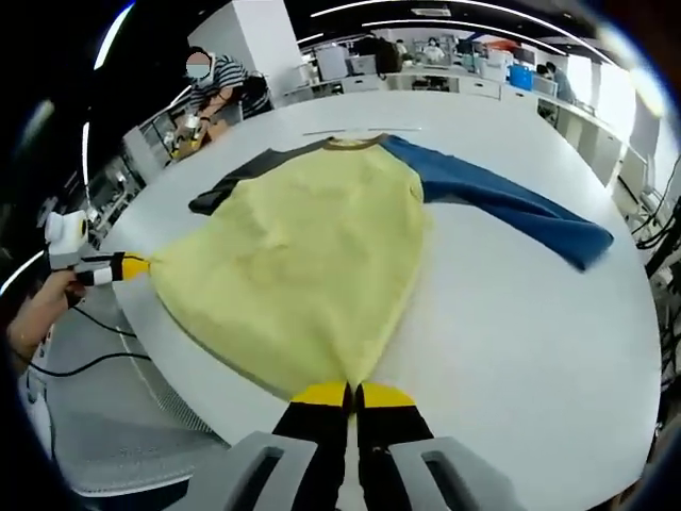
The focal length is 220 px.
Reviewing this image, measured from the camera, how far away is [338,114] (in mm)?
550

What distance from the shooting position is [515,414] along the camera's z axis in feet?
0.342

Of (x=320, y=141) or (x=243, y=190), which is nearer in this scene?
(x=243, y=190)

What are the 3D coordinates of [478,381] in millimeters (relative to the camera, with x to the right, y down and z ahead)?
(90, 73, 128)

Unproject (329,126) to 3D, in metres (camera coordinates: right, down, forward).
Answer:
(-0.052, -0.391, 0.490)

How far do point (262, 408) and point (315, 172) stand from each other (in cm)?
30.7

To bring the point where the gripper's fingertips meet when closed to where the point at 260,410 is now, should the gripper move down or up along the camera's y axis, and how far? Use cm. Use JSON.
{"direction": "down", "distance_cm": 5.4}

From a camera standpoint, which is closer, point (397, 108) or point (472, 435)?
point (472, 435)

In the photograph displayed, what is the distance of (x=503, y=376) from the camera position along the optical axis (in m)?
0.123

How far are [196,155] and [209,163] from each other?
386 millimetres

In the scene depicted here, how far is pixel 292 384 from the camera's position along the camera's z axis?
0.144 meters

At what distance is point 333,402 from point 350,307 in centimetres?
8.6

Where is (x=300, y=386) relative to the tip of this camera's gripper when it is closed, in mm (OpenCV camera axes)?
(-45, 20, 12)

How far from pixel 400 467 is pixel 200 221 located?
459 mm

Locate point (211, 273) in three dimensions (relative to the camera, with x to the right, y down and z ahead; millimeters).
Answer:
(-157, -4, 223)

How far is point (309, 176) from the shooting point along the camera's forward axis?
1.002 feet

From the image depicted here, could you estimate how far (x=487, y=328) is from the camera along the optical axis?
14.5 cm

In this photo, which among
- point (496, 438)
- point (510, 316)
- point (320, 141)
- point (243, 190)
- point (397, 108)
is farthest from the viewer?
point (397, 108)

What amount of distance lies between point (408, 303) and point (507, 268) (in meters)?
0.097

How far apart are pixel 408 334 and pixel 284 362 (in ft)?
0.303

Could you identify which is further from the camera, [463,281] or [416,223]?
[416,223]

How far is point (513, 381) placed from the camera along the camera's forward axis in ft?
0.387

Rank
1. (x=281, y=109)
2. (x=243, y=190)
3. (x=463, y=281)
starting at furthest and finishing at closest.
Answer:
(x=281, y=109) → (x=243, y=190) → (x=463, y=281)

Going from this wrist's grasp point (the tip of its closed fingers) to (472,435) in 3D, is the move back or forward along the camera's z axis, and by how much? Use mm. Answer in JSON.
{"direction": "back", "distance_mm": 20}

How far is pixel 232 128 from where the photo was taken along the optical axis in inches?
37.85

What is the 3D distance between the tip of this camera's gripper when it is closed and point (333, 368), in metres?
0.022

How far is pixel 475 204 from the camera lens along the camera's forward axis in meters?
0.226
